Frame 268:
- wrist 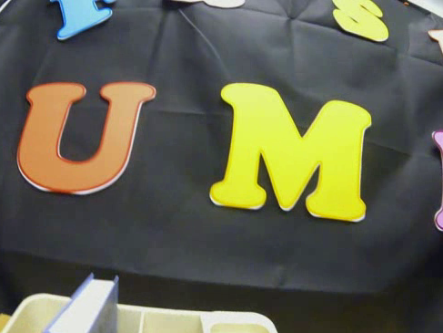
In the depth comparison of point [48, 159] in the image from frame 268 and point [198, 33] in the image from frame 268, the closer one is point [48, 159] in the image from frame 268.
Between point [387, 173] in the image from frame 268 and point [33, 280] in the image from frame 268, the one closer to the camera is point [33, 280] in the image from frame 268.
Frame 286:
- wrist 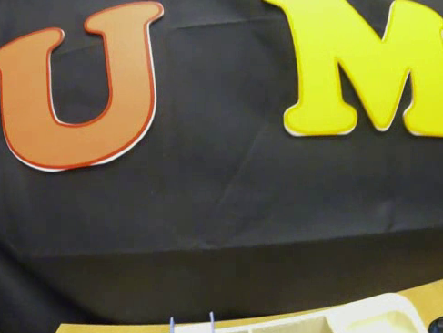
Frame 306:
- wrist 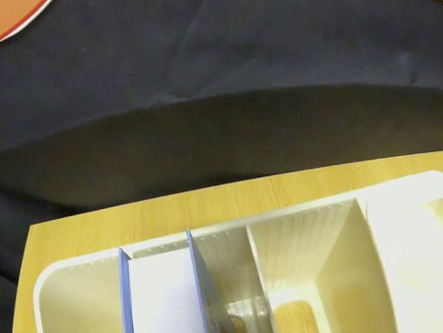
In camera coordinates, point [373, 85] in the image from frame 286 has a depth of 37.4 cm.
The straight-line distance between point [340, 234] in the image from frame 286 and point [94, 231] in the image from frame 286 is 37.0 cm.
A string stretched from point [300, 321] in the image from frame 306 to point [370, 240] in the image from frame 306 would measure 16.5 cm.
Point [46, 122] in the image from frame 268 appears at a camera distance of 51.9 cm.
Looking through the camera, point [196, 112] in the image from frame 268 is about 57.2 cm away.
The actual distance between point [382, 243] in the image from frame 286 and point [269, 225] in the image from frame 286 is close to 19.8 cm.
